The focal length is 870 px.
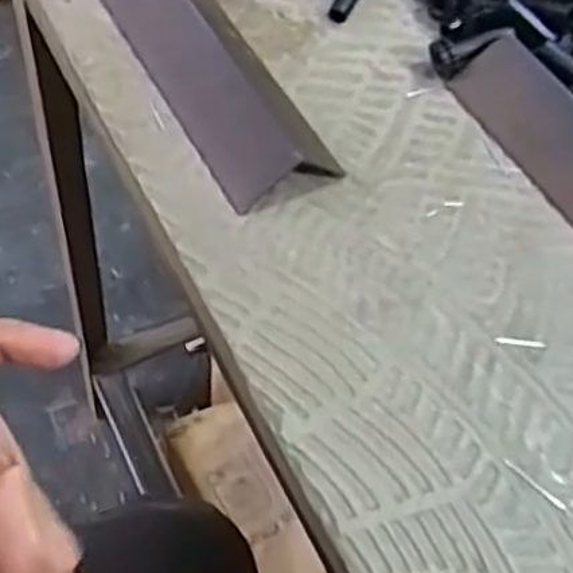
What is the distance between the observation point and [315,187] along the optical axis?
14.42 inches

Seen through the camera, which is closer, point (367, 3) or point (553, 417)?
point (553, 417)

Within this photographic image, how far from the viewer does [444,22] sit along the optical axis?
16.58 inches

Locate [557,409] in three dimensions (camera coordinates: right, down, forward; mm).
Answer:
(95, 42, 330)

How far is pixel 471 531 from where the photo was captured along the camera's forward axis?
0.304m

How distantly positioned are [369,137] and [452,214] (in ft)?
0.165

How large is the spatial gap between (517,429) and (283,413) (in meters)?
0.082

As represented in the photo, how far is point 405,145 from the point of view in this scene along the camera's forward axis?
384 millimetres

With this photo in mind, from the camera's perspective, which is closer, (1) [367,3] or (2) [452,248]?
(2) [452,248]

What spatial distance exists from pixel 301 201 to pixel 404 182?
46mm

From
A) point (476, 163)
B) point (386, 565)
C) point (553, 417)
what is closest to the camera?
point (386, 565)

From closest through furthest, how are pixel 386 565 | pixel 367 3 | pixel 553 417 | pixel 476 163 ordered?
pixel 386 565
pixel 553 417
pixel 476 163
pixel 367 3

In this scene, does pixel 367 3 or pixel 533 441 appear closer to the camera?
pixel 533 441

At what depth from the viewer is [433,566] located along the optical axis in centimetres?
29.6

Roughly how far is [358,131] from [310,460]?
152 millimetres

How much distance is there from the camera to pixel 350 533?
11.68 inches

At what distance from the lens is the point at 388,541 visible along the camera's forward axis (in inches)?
11.73

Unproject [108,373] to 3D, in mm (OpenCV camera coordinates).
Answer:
(-213, 102, 1037)

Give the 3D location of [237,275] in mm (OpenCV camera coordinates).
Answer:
(-19, -5, 339)

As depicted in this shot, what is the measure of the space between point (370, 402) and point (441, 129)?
138 mm

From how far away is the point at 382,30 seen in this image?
423mm

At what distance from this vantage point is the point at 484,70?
1.306 ft

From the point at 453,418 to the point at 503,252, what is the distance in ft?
0.256
